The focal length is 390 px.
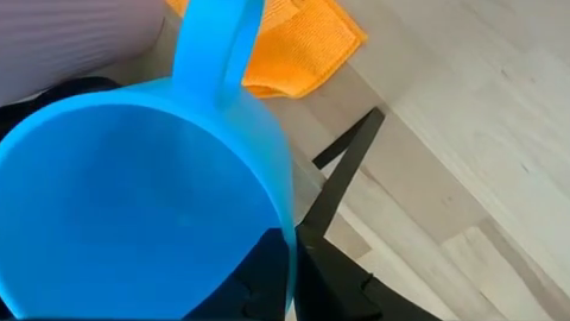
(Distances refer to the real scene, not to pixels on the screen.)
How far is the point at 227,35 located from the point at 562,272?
1.043ft

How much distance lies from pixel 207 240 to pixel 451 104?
8.28 inches

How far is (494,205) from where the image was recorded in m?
0.296

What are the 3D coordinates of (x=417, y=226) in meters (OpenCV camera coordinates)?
(0.108, 0.054, 0.323)

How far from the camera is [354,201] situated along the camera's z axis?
33.5 cm

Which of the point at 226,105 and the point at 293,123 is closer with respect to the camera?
the point at 226,105

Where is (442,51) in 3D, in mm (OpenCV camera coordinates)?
(107, -74, 274)

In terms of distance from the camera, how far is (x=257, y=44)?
0.292 m

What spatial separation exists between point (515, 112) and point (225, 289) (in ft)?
0.882

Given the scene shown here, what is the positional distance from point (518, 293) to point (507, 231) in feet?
0.181

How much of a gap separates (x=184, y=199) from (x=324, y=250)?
0.083m

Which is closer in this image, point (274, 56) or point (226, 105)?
point (226, 105)

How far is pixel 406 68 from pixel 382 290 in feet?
0.803

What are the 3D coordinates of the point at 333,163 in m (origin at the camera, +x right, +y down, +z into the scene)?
(0.040, 0.003, 0.329)

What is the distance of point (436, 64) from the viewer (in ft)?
0.913

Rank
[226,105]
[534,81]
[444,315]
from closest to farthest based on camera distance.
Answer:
[226,105]
[534,81]
[444,315]

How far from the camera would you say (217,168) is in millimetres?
152

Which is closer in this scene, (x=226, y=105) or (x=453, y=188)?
(x=226, y=105)

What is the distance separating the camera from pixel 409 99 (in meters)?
0.292

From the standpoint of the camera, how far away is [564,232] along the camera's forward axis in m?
0.285

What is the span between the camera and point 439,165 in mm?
300

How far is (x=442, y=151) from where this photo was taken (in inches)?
11.65

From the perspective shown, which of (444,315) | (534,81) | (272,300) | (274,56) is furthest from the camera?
(444,315)
